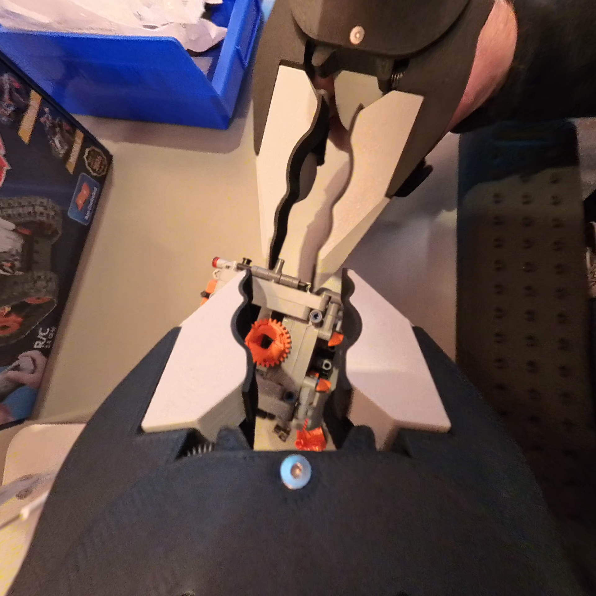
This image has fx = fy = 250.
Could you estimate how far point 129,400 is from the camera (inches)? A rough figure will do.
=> 3 in
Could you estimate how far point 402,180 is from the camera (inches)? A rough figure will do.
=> 4 in
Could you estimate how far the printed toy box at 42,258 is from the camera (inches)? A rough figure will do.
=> 10 in
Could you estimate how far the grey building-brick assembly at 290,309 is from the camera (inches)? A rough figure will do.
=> 6 in
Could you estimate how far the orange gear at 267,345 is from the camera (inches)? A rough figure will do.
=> 6 in
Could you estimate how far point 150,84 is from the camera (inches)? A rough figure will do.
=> 10 in
